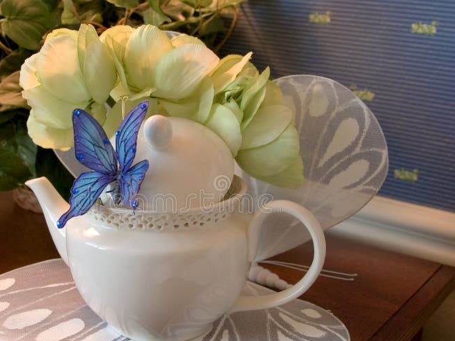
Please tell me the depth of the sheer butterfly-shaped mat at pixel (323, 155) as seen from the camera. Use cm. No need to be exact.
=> 84
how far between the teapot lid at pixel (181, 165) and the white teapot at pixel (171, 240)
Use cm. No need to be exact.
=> 6
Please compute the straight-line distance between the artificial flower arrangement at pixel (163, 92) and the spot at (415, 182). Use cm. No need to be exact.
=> 38
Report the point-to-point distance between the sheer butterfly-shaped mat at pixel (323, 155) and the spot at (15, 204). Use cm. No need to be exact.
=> 40
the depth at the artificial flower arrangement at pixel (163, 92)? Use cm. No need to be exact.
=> 71
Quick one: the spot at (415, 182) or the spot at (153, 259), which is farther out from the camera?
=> spot at (415, 182)
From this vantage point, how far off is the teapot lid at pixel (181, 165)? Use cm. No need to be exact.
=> 67
